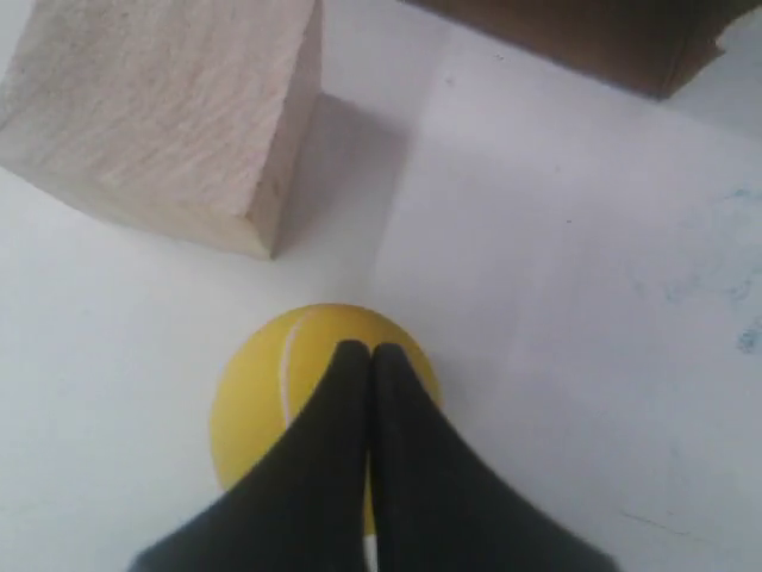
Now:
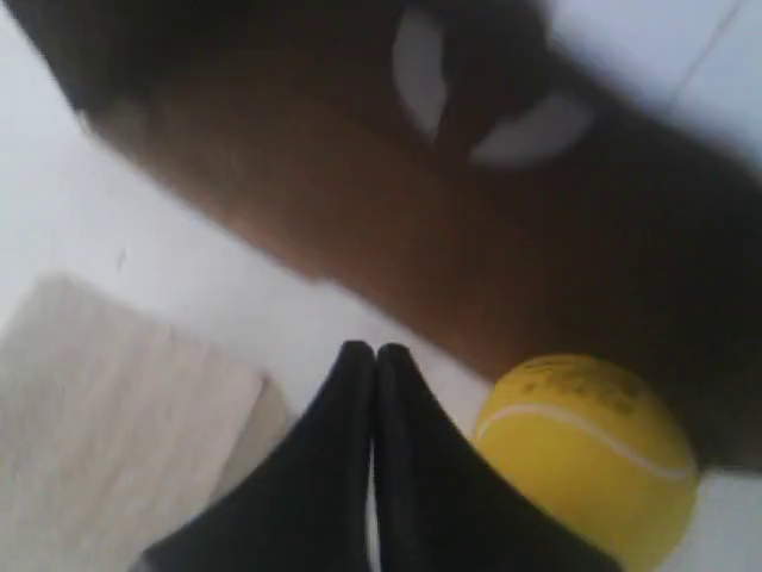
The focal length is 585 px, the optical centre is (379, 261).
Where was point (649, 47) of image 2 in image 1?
out of view
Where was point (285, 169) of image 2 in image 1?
out of view
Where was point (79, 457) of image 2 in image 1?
[153, 59]
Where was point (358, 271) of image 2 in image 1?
out of view
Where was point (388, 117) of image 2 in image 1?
out of view
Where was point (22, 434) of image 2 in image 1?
[91, 46]
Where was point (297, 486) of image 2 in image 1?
on the gripper
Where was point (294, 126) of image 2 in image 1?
out of view
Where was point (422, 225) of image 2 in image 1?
out of view
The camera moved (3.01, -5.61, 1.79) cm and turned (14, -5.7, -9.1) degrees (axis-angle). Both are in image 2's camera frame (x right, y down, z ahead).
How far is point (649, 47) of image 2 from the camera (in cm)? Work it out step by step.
Same point in image 1: out of view, so can't triangulate
Depth ≈ 23.3 cm
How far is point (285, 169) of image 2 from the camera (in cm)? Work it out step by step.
Same point in image 1: out of view, so can't triangulate
Depth ≈ 20.6 cm
